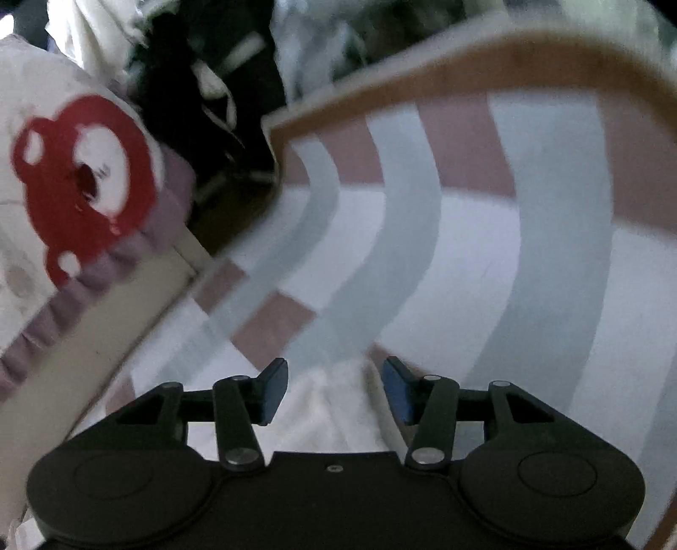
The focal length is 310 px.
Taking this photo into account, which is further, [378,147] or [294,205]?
[294,205]

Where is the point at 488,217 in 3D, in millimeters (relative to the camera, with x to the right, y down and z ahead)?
(105, -49, 191)

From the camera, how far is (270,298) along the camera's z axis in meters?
0.32

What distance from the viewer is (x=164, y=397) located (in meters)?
0.08

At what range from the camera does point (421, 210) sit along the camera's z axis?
0.24 metres

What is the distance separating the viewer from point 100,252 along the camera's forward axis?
318 millimetres

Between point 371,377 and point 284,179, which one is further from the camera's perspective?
point 284,179

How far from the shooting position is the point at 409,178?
0.24m

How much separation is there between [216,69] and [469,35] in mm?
292

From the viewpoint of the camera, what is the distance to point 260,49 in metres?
0.26

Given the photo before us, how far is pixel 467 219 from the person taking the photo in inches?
8.08

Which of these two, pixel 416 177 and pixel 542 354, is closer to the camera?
pixel 542 354

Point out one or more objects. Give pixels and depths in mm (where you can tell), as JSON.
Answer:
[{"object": "white garment", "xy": [334, 406], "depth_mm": 204}, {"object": "mauve frill", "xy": [85, 291], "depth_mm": 320}, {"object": "beige band", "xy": [105, 338]}, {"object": "checked cloth", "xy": [550, 211]}]

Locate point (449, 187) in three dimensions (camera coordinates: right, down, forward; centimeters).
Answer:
(8.5, -7.5, 21.1)

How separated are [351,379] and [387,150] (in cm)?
18.4

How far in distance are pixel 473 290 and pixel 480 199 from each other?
0.208 ft

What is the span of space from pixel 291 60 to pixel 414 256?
8.63 inches

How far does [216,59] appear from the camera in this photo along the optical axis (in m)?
0.27
